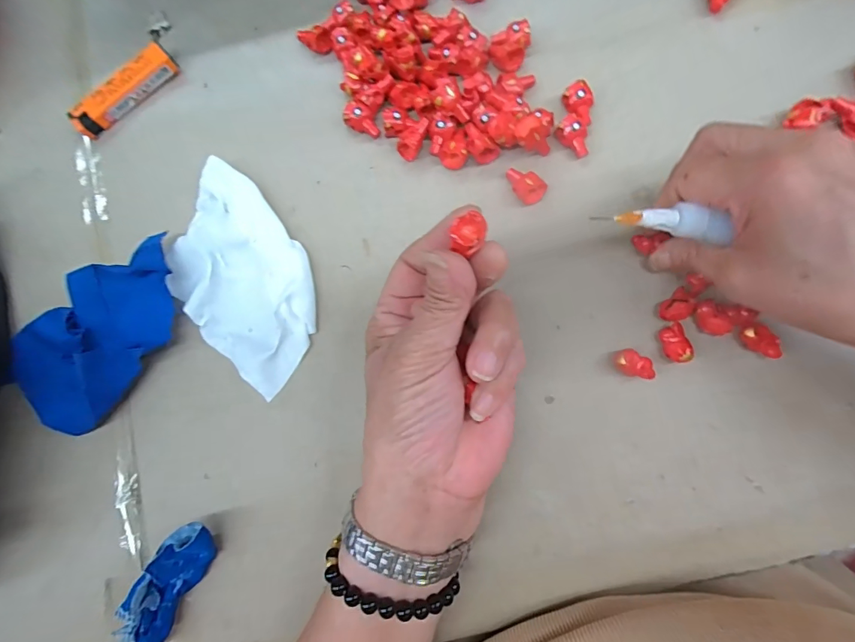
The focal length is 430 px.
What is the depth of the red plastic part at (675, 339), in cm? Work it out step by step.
Endpoints: (668, 323), (687, 362)
Actual size ~ 2.3 cm
Size in pixels = sqrt((687 - 668)**2 + (362 - 323)**2) = 43 px
Depth = focal length * actual size / size in pixels = 430 * 2.3 / 43 = 23.0 cm
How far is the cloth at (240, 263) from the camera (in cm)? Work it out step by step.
Endpoints: (210, 157), (271, 400)
Actual size ~ 15.4 cm
Size in pixels = sqrt((271 - 210)**2 + (400 - 157)**2) = 251 px
Depth = focal length * actual size / size in pixels = 430 * 15.4 / 251 = 26.4 cm
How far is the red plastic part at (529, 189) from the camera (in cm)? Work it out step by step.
Endpoints: (509, 168), (540, 200)
Actual size ~ 2.7 cm
Size in pixels = sqrt((540 - 509)**2 + (200 - 168)**2) = 45 px
Depth = focal length * actual size / size in pixels = 430 * 2.7 / 45 = 25.8 cm
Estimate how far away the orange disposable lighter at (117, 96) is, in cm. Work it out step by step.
Endpoints: (77, 131), (169, 55)
Actual size ~ 8.3 cm
Size in pixels = sqrt((169 - 77)**2 + (131 - 55)**2) = 119 px
Depth = focal length * actual size / size in pixels = 430 * 8.3 / 119 = 30.0 cm
